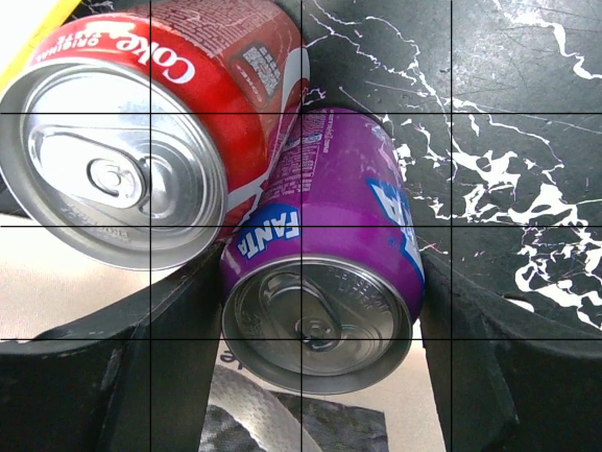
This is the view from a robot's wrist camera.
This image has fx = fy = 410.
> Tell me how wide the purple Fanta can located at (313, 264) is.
0.057 m
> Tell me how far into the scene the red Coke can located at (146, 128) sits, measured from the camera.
0.088 m
